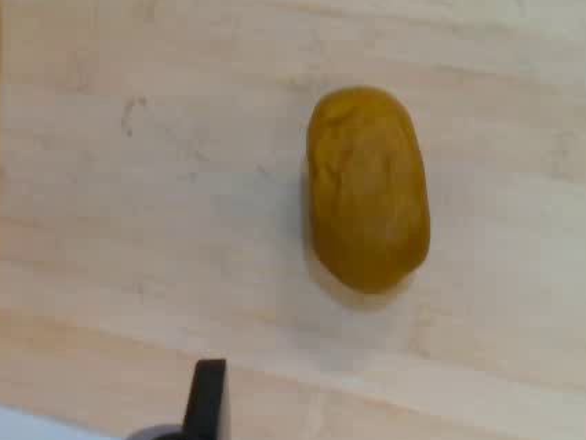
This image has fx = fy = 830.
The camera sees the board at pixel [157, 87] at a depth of 18.0 in.
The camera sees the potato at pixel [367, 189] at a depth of 13.9 in.
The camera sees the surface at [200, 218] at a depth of 16.9 in.
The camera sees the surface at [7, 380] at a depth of 16.5 in.
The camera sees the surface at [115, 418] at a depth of 15.9 in.
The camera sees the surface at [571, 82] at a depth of 16.5 in.
